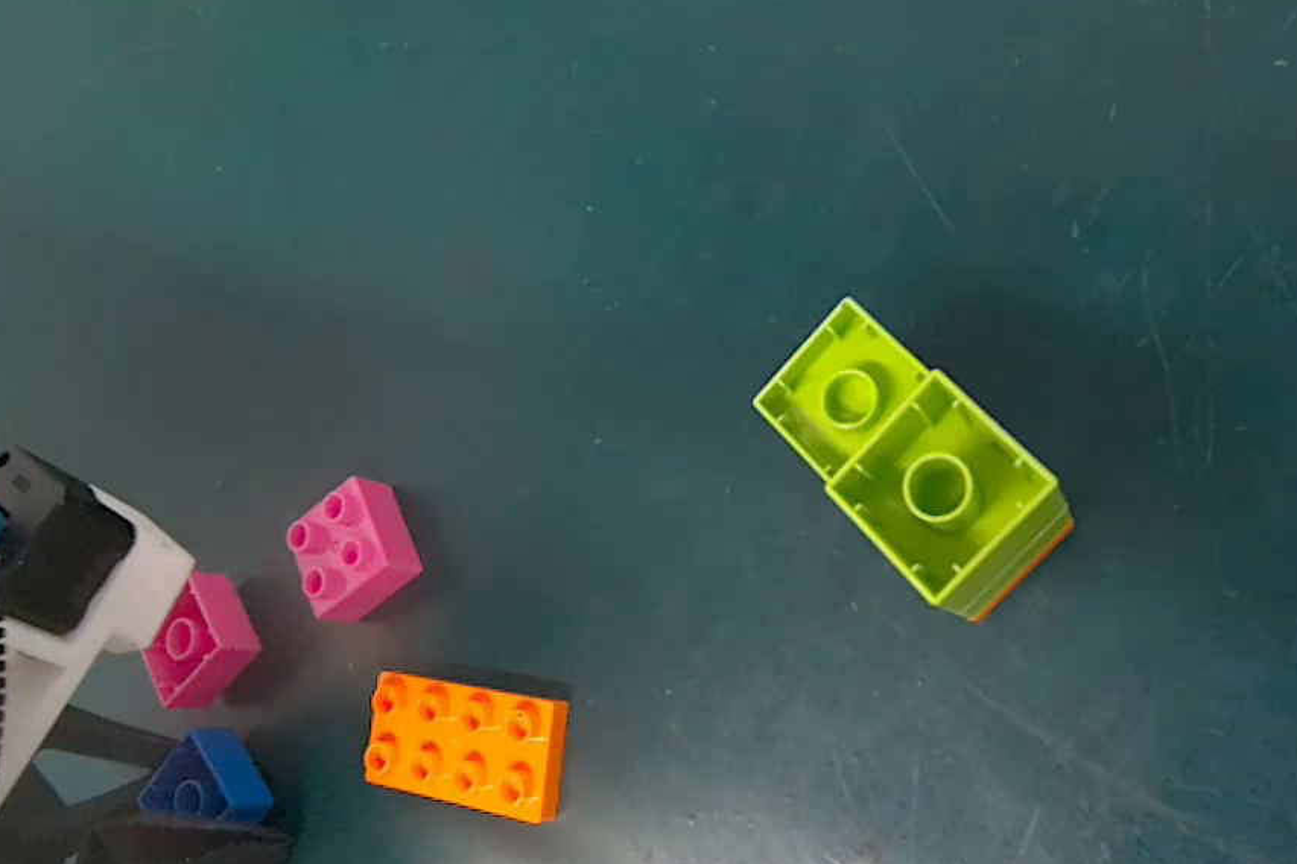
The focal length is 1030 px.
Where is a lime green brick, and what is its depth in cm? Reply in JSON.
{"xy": [850, 374], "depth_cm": 23.7}
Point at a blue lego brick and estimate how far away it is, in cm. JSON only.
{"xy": [231, 787], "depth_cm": 33.6}
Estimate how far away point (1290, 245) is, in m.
0.24
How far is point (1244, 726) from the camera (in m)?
0.22
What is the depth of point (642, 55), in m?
0.33
